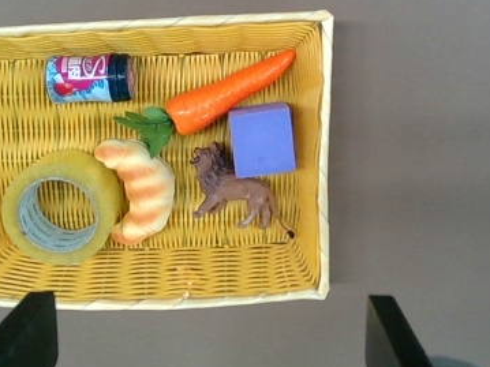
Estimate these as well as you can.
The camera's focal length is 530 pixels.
As viewed by the camera, the striped croissant toy sits, relative to the gripper fingers, on the left.
In this photo, the way the striped croissant toy must go, left or right, to reach the tape is left.
the on-screen vertical direction for getting the tape to the striped croissant toy is up
